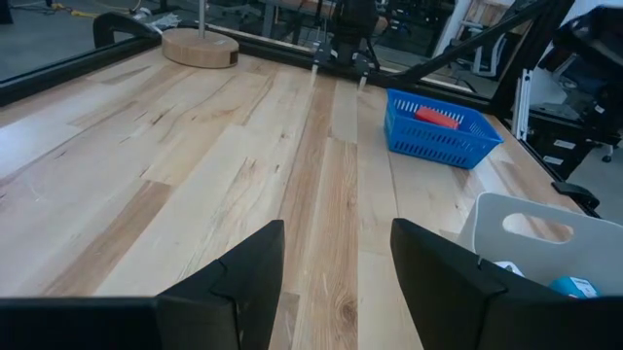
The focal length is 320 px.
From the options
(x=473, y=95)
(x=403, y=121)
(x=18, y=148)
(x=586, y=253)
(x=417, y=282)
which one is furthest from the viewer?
(x=473, y=95)

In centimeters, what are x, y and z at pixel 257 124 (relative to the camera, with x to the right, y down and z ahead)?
(-7.8, -7.4, 44.0)

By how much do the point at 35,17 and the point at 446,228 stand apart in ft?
14.762

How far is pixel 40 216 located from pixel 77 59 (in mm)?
321

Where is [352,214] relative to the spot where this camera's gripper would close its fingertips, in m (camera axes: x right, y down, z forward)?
(0.031, 0.018, 0.216)

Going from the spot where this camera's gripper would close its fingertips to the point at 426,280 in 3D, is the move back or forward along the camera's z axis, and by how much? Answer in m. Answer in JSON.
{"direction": "back", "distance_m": 0.029}

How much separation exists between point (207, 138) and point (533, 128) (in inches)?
27.71

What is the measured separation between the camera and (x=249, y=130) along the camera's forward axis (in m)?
0.420

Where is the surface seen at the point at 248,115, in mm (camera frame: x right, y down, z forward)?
(-93, -91, 457)

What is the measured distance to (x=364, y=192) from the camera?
1.185ft

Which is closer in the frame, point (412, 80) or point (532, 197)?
point (532, 197)

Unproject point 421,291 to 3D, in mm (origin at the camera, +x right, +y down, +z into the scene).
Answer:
(29, 30, 84)

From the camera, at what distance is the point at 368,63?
687 mm

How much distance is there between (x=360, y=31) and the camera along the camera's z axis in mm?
651

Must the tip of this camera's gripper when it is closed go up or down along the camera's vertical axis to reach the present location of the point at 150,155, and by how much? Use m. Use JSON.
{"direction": "up", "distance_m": 0.044}

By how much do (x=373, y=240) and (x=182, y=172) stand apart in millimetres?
203

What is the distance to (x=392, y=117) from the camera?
1.444 ft

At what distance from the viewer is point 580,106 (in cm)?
75.1

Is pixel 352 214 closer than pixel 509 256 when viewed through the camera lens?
No

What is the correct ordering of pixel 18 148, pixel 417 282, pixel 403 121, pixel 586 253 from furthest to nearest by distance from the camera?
pixel 403 121
pixel 18 148
pixel 586 253
pixel 417 282

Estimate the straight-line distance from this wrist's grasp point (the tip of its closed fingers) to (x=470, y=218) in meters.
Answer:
0.173

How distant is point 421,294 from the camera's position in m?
0.084

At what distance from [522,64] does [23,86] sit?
2.746 ft

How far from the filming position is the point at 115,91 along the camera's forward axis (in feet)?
1.417

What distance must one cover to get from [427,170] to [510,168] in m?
0.167

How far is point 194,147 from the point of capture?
1.192 feet
